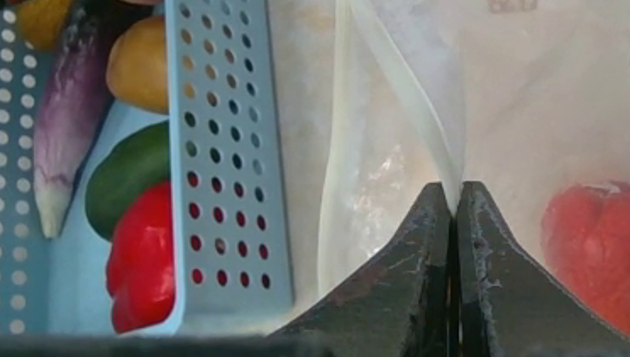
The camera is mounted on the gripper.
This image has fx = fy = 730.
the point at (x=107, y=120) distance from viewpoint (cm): 51.7
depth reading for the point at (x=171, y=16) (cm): 37.0
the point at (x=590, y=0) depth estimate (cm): 32.1
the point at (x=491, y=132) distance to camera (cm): 34.3
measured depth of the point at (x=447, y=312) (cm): 10.1
